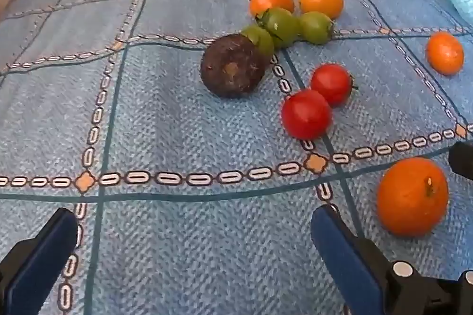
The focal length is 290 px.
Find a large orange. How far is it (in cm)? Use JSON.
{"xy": [413, 190], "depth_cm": 9.8}
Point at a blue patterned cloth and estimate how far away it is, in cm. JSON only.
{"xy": [195, 305], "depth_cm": 10.5}
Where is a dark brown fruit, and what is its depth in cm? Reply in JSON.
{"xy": [232, 69], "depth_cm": 17.2}
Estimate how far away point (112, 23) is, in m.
0.268
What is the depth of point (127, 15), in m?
0.276
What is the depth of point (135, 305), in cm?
10.5
